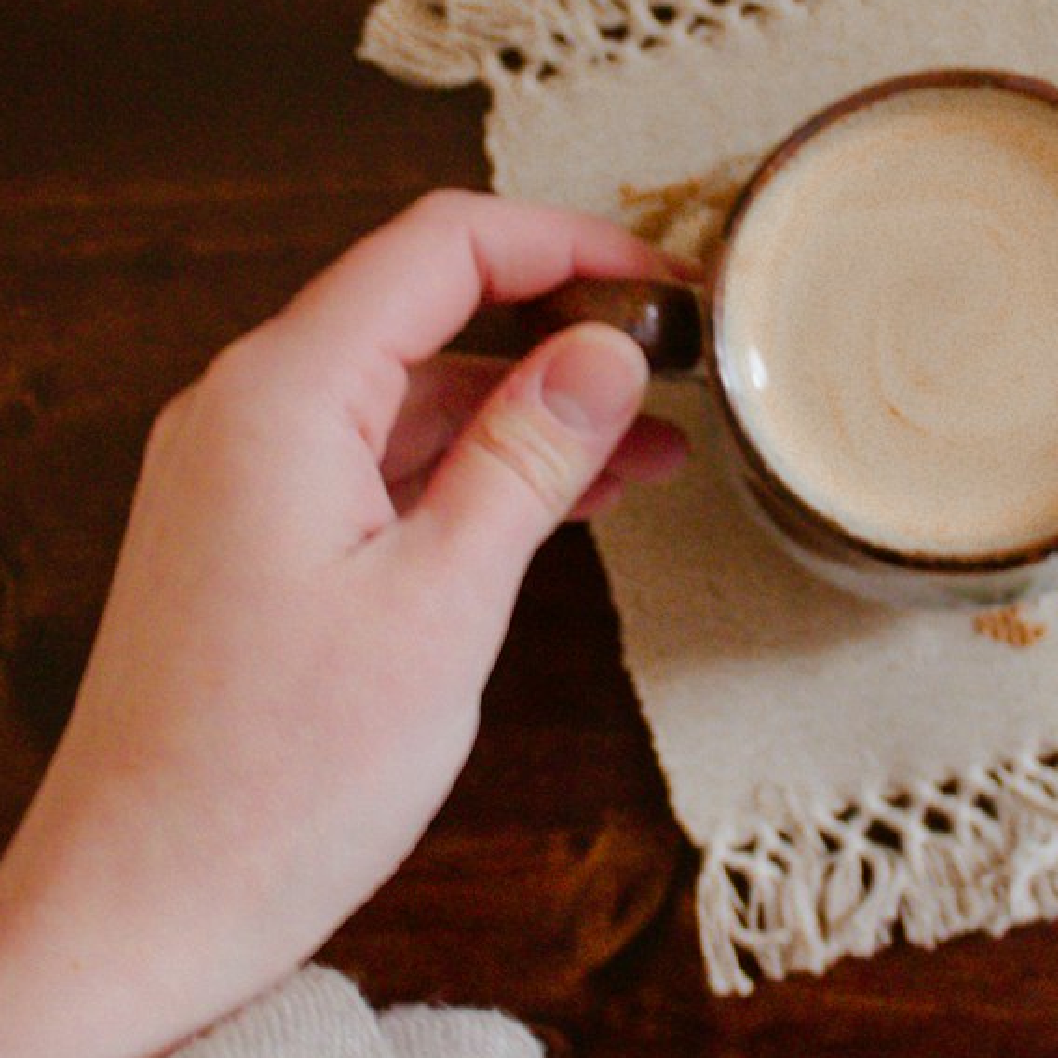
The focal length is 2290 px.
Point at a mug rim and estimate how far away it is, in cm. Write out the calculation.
Pixel: (1055, 539)
Opposite edges: (889, 565), (1045, 81)
Apparent size = √((1045 − 889)² + (565 − 81)²) = 509 px
True size ≈ 8.8 cm
Distance = focal length × true size / apparent size = 2290 × 8.8 / 509 = 39.6 cm
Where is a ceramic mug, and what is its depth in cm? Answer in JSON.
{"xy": [932, 308], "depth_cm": 41.3}
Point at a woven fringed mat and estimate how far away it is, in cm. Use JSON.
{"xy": [818, 675], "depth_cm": 44.4}
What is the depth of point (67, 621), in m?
0.455
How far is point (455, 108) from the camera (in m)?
0.467
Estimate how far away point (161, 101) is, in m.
0.469
